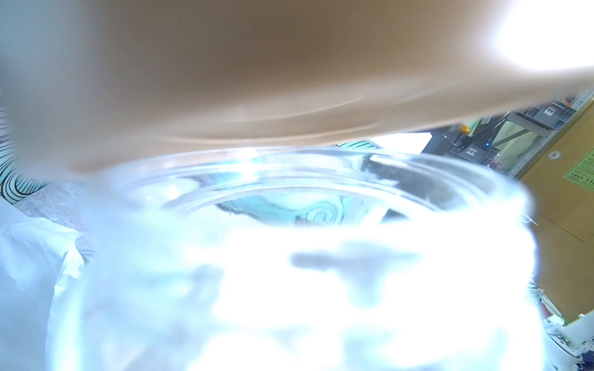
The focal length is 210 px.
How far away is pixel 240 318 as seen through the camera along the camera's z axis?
0.137 meters

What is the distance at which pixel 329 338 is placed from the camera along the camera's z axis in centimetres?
14.6

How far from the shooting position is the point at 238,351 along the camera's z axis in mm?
65

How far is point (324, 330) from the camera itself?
145mm
